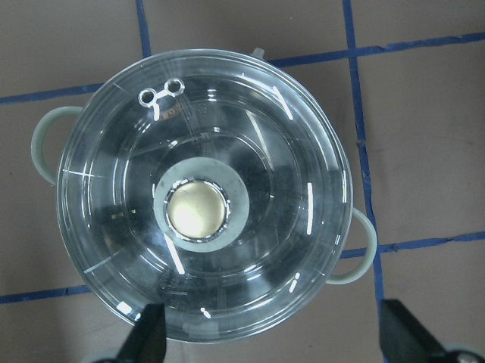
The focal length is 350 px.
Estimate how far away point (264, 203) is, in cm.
37.4
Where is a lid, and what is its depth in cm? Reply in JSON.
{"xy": [204, 184], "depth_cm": 23.0}
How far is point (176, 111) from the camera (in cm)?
33.0
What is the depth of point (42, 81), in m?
0.418
